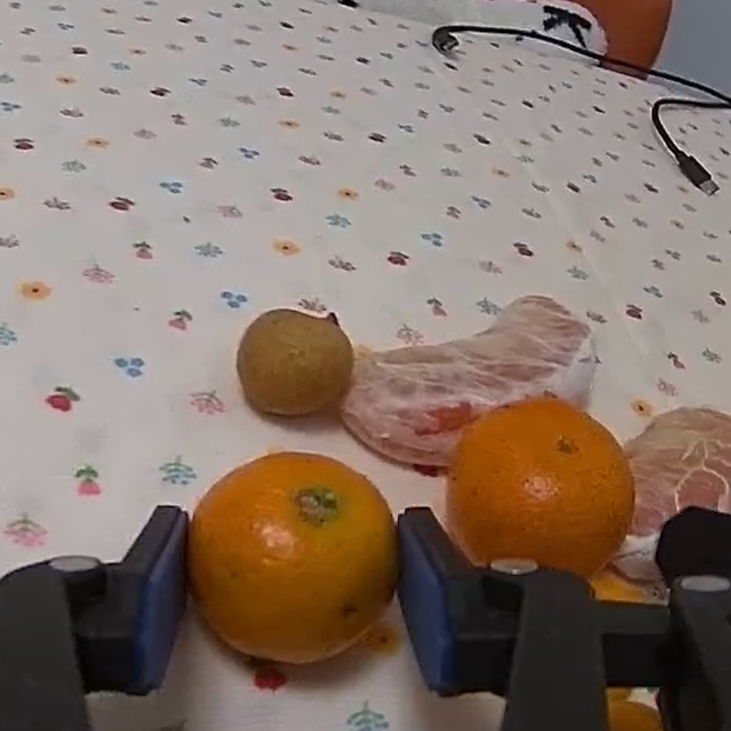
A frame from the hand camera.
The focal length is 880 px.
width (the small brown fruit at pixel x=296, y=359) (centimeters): 2.7
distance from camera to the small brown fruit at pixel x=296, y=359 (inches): 7.8
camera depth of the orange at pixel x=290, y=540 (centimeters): 14.2
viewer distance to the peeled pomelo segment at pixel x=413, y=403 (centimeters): 20.1
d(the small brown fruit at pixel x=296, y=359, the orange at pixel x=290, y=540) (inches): 2.5
